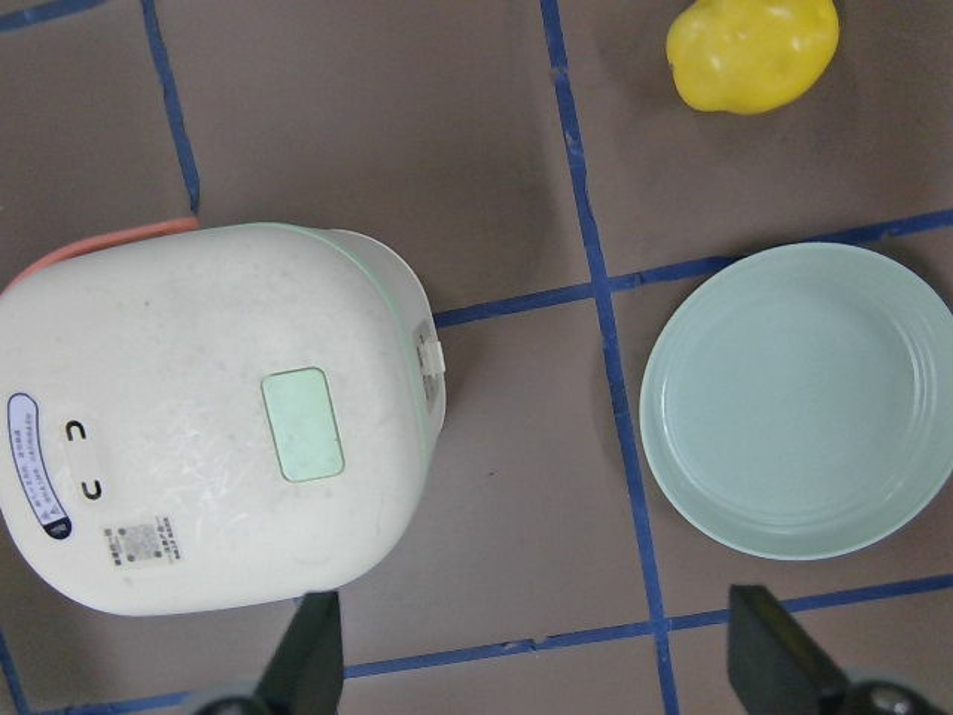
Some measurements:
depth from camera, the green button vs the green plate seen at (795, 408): closer
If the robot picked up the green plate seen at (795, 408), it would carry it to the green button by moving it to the left in the frame.
